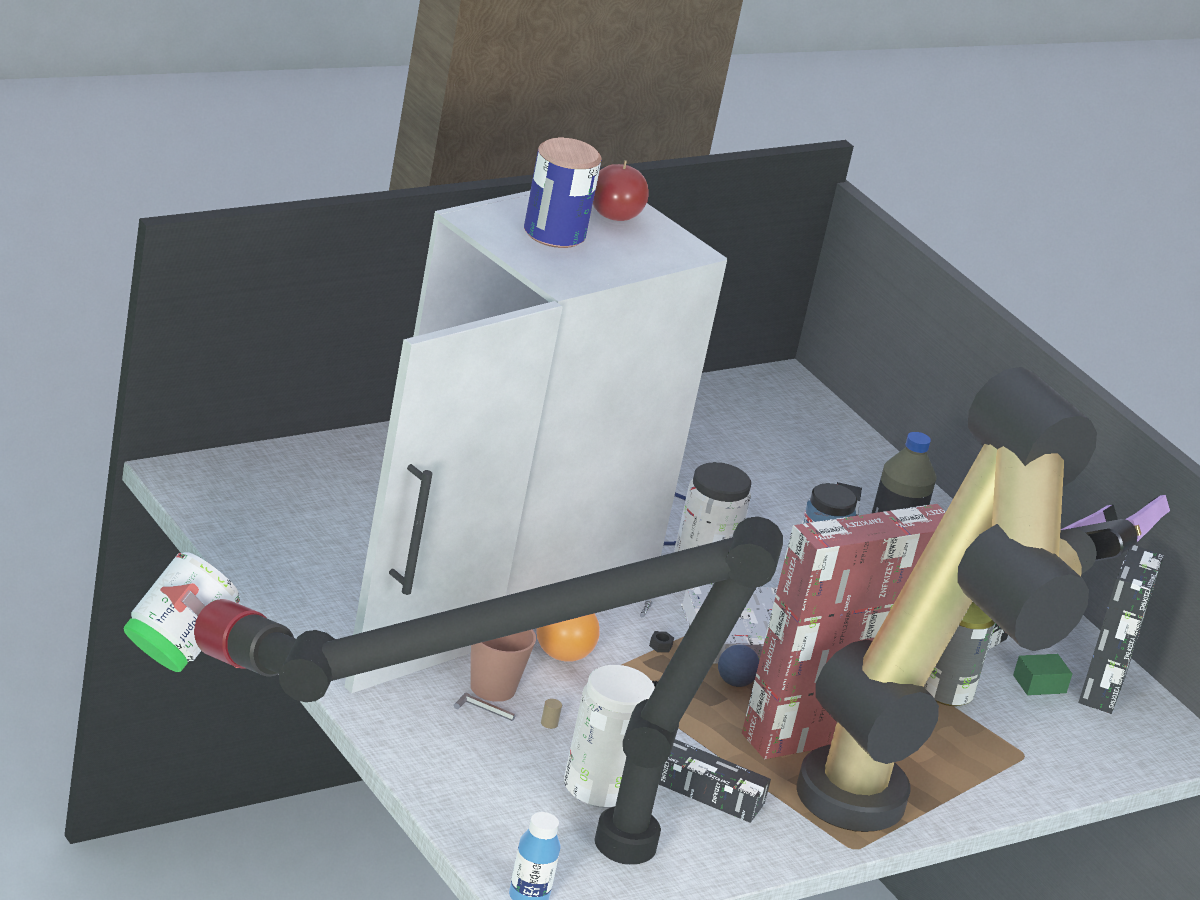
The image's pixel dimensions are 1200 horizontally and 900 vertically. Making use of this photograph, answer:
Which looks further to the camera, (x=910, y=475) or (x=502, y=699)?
(x=910, y=475)

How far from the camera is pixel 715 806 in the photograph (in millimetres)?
3772

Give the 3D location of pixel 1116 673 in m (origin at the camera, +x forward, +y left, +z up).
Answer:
(4.060, -0.633, -0.274)

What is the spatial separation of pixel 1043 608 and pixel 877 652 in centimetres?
25.9

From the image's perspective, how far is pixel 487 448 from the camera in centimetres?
377.5

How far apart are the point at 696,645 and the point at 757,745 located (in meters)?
0.40

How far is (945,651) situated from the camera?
4.00 m

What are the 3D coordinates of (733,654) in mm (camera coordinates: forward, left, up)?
(3965, -160, -245)

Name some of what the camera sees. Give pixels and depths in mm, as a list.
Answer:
- cup [500,665]: 3840 mm
- jar [603,733]: 3679 mm

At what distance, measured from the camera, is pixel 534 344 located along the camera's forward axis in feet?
12.26

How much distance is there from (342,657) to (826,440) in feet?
4.17

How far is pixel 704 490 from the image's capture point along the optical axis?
13.431 ft

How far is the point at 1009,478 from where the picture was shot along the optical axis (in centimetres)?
359.8

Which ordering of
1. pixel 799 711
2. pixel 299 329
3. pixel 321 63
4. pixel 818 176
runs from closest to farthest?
pixel 799 711
pixel 299 329
pixel 818 176
pixel 321 63

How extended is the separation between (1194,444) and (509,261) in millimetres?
2526

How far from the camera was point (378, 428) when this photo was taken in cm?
436.0

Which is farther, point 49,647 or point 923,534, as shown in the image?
point 49,647

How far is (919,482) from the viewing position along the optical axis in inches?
167.04
